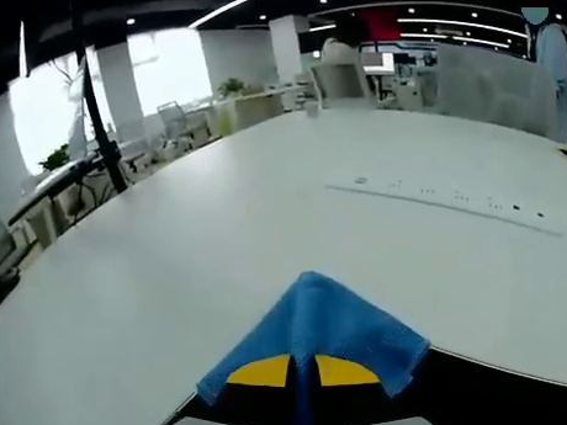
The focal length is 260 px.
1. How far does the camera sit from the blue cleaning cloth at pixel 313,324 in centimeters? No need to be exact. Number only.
12
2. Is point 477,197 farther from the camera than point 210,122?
No
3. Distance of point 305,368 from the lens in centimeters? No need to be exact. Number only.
10
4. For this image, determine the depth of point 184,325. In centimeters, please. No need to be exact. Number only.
16
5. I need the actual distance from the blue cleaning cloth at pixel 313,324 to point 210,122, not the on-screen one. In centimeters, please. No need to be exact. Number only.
425
